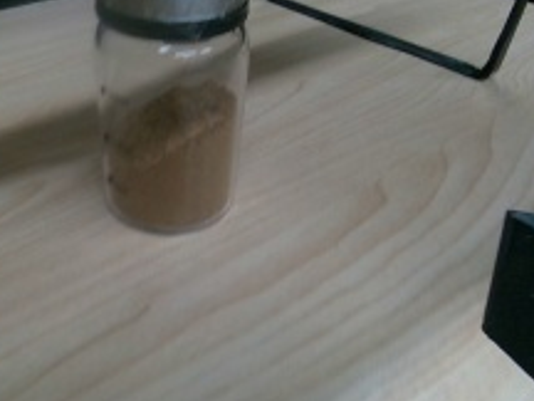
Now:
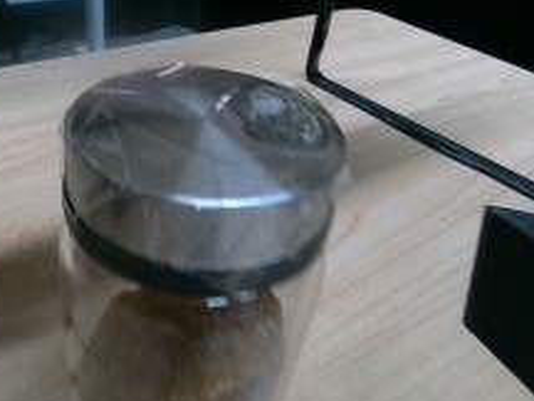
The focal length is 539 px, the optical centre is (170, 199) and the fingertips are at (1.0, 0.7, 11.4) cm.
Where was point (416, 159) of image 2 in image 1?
[351, 46]
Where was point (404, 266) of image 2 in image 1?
[335, 109]
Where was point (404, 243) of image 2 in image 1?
[336, 96]
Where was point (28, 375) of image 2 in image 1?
[72, 177]
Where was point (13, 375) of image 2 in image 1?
[62, 178]
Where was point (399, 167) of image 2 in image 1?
[337, 52]
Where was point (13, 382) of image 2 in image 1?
[63, 181]
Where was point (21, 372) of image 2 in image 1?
[67, 176]
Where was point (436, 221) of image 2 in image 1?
[362, 82]
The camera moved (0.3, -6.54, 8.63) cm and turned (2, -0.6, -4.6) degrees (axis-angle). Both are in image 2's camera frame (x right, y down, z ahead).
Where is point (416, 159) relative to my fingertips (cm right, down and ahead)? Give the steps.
Match in image 1: (351, 46)
Lens distortion: small
Corrected for the turn = (351, 46) rotated by (-2, 0.6, 4.6) degrees = (367, 81)
Disparity in y = 81 - 159 = -78 px
Pixels from centre = 81 - 199 = -118 px
Depth = (focal length * move down - pixels from centre * move ahead) / disparity = (539 * (-6.54) - (-118) * 8.63) / (-78) = (-3525.06 - (-1018.34)) / (-78) = -2506.72 / (-78) = 32.1 cm
Right of the camera = (x - centre x) * depth / focal length = (416 - 170) * 32.1 / 539 = 14.7 cm
Down from the camera = (y - centre y) * depth / focal length = (159 - 199) * 32.1 / 539 = -2.4 cm
From the fingertips = (right, down, depth) - fingertips = (14.7, -2.4, 32.1) - (1.0, 0.7, 11.4) = (13.7, -3.1, 20.7) cm
If I closed now, would that point be between the fingertips? no
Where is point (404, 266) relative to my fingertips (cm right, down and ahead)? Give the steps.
Match in image 1: (335, 109)
Lens distortion: small
Corrected for the turn = (335, 109) rotated by (-2, 0.6, 4.6) degrees = (346, 142)
Disparity in y = 142 - 266 = -124 px
Pixels from centre = 142 - 199 = -57 px
Depth = (focal length * move down - pixels from centre * move ahead) / disparity = (539 * (-6.54) - (-57) * 8.63) / (-124) = (-3525.06 - (-491.91)) / (-124) = -3033.15 / (-124) = 24.5 cm
Right of the camera = (x - centre x) * depth / focal length = (404 - 170) * 24.5 / 539 = 10.6 cm
Down from the camera = (y - centre y) * depth / focal length = (266 - 199) * 24.5 / 539 = 3.0 cm
From the fingertips = (right, down, depth) - fingertips = (10.6, 3.0, 24.5) - (1.0, 0.7, 11.4) = (9.6, 2.3, 13.1) cm
If I closed now, would that point be between the fingertips? no
